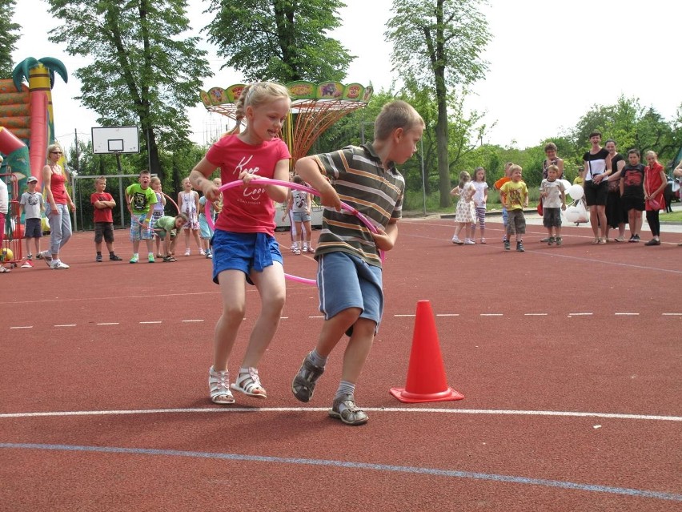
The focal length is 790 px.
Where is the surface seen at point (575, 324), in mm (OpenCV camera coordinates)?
(2194, 638, 7422)

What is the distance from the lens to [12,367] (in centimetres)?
629

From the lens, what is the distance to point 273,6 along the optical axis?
4684cm

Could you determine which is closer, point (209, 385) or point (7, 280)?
point (209, 385)

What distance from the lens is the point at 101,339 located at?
7492 mm

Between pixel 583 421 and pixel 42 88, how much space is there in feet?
110

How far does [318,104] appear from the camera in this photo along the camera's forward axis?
31.4 m

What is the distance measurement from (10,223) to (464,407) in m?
15.2

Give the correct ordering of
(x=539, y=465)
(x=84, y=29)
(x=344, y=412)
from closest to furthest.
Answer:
(x=539, y=465)
(x=344, y=412)
(x=84, y=29)

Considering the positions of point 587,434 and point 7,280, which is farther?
point 7,280

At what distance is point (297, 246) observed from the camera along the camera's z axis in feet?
59.1

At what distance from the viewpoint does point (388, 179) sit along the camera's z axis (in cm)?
474

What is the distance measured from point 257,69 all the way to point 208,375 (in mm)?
43364

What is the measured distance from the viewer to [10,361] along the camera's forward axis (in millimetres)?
6527

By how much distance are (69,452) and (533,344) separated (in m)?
3.86

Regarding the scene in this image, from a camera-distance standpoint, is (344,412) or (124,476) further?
(344,412)

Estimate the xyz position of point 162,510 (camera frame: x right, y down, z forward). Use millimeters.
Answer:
(-721, 1031, 3207)

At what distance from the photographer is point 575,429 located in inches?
164

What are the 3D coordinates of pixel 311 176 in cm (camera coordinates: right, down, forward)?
(-16, -43, 433)

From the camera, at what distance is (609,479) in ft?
11.2

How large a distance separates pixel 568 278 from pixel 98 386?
754 centimetres

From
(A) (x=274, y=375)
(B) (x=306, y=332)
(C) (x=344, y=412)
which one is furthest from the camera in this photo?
(B) (x=306, y=332)

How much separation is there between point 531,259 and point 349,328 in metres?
10.5
